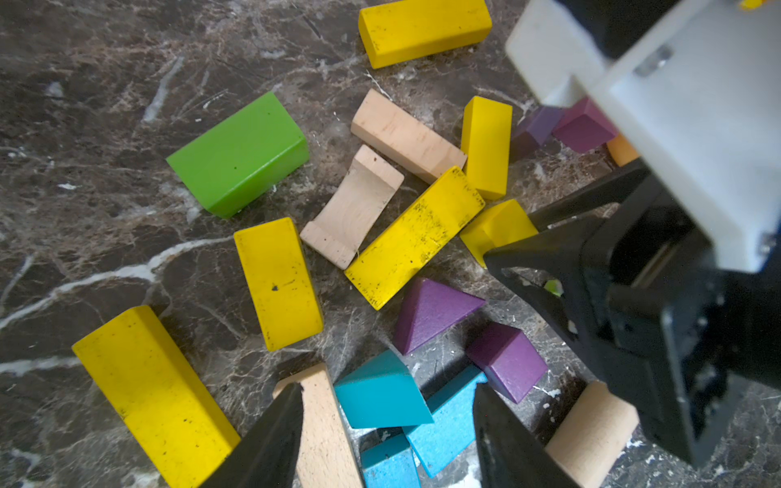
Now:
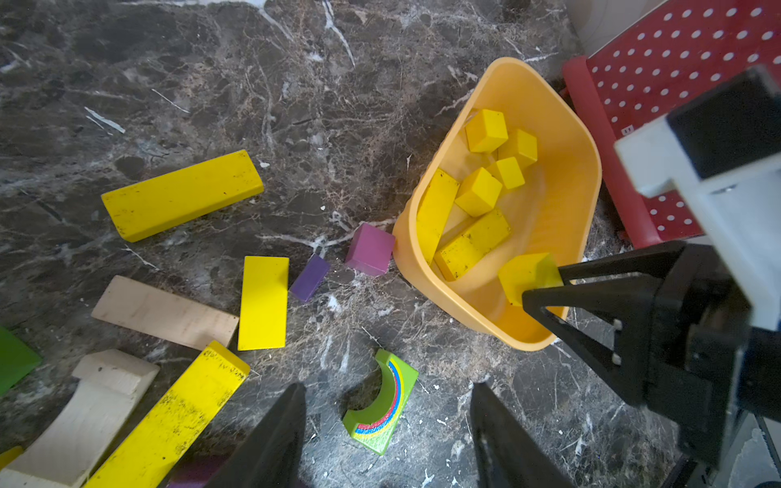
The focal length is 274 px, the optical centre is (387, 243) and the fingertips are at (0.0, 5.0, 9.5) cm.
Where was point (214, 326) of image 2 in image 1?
[448, 156]
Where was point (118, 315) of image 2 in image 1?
[373, 125]
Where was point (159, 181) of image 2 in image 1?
[406, 5]
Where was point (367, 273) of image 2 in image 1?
[572, 148]
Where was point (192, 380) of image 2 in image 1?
[440, 194]
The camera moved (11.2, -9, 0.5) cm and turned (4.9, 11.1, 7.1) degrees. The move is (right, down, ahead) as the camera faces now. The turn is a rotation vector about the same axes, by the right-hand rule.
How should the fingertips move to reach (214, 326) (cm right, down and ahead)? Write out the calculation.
Same point in image 1: (448, 156)
Lens distortion: small
Corrected for the turn = (448, 156) rotated by (-4.9, -11.1, -7.1) degrees = (384, 179)
Parallax in x = 384 - 214 = 170 px
Pixels from centre = 384 - 387 = -3 px
Depth = (focal length · move right - pixels from centre · move ahead) / parallax = (274 · 11.2 - (-3) · 0.5) / 170 = (3068.8 - (-1.5)) / 170 = 3070.3 / 170 = 18.1 cm
Right of the camera ≈ -11.4 cm
Down from the camera ≈ 5.2 cm
From the fingertips = (right, down, depth) - fingertips = (-11.4, 5.2, 18.1) - (0.0, 5.0, 9.5) = (-11.4, 0.2, 8.6) cm
Would closing now pinch that exact spot? no
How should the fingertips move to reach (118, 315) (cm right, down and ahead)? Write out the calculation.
Same point in image 1: (373, 125)
Lens distortion: small
Corrected for the turn = (373, 125) rotated by (-4.9, -11.1, -7.1) degrees = (307, 154)
Parallax in x = 307 - 118 = 189 px
Pixels from centre = 307 - 387 = -80 px
Depth = (focal length · move right - pixels from centre · move ahead) / parallax = (274 · 11.2 - (-80) · 0.5) / 189 = (3068.8 - (-40)) / 189 = 3108.8 / 189 = 16.4 cm
Right of the camera ≈ -16.1 cm
Down from the camera ≈ 4.1 cm
From the fingertips = (right, down, depth) - fingertips = (-16.1, 4.1, 16.4) - (0.0, 5.0, 9.5) = (-16.1, -0.9, 6.9) cm
Would closing now pinch that exact spot? no
